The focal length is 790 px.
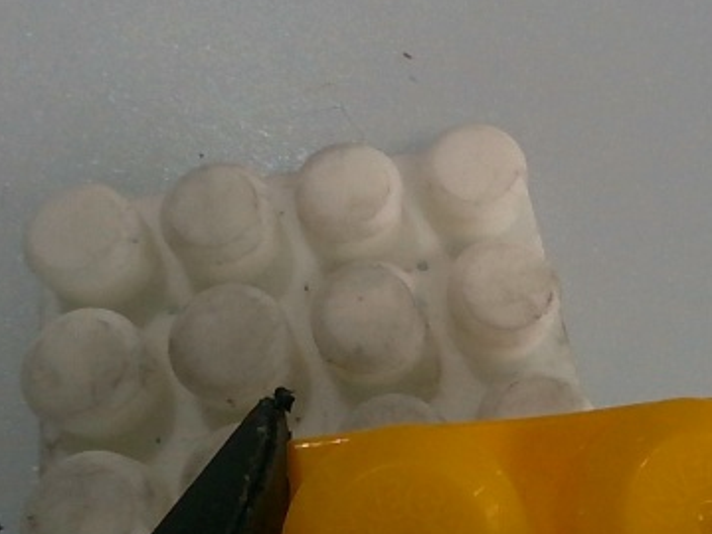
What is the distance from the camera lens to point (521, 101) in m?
0.22

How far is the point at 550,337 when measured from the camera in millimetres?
162

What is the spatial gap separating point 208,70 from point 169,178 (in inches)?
1.43

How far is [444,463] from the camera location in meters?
0.08

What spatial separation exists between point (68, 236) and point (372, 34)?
0.10 m

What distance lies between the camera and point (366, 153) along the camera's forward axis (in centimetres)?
17.7

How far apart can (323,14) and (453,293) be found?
0.11 meters

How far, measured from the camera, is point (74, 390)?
16.9 cm

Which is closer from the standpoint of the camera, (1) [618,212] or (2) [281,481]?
(2) [281,481]

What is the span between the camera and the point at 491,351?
161mm

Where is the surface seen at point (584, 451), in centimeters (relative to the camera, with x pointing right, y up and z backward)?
(2.5, -2.0, -8.4)

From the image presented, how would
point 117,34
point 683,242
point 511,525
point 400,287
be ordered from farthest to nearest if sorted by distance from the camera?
point 117,34, point 683,242, point 400,287, point 511,525

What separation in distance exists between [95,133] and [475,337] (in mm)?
125

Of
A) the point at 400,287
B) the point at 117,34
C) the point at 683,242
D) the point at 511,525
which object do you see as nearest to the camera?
the point at 511,525

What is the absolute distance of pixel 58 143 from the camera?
0.731 ft

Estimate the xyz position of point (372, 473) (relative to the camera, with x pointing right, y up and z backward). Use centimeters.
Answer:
(0.2, -2.0, -8.0)

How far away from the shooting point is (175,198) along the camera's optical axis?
178 mm

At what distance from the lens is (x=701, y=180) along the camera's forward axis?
0.21 m

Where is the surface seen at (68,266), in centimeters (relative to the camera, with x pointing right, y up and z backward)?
(-6.2, 0.0, -17.7)

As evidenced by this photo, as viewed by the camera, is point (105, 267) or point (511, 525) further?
point (105, 267)

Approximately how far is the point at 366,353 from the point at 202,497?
0.254 ft

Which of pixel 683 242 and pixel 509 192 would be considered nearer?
pixel 509 192

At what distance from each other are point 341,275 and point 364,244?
0.01 m
